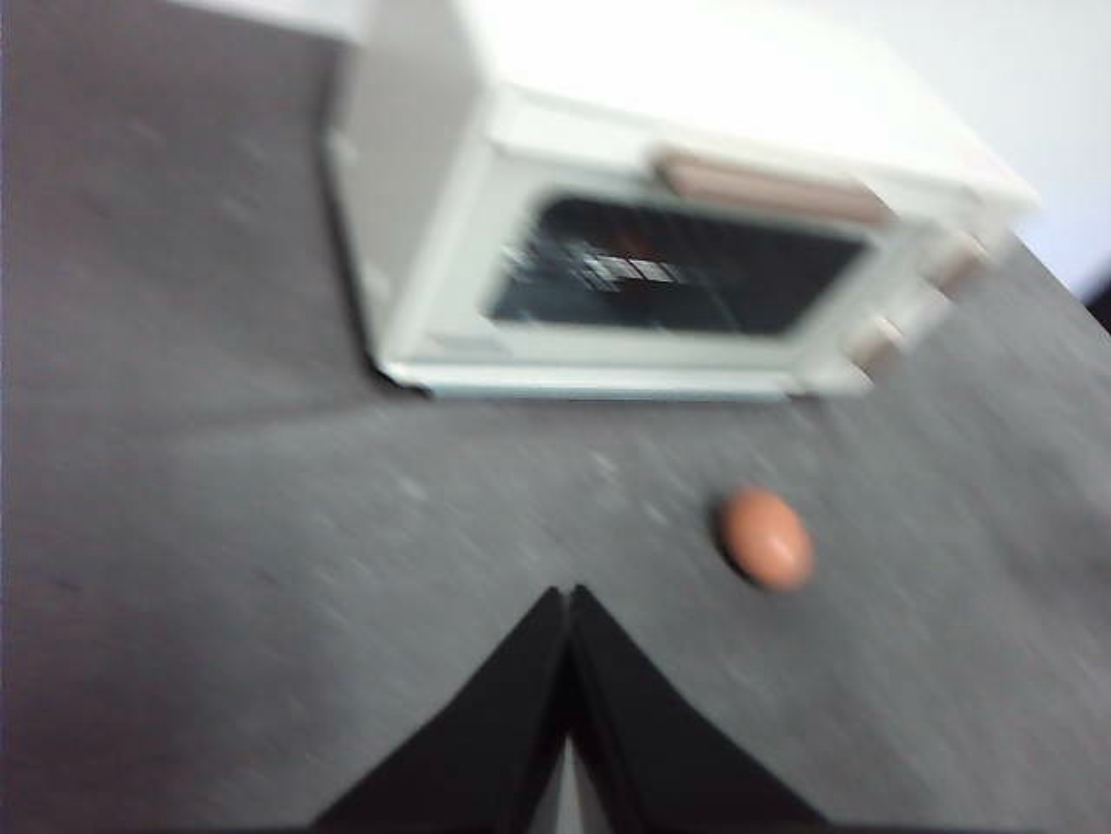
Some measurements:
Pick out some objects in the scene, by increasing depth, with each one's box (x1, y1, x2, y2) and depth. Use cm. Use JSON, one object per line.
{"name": "white toy oven", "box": [326, 0, 1033, 398], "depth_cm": 42.6}
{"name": "orange egg-shaped object", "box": [720, 488, 814, 591], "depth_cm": 45.7}

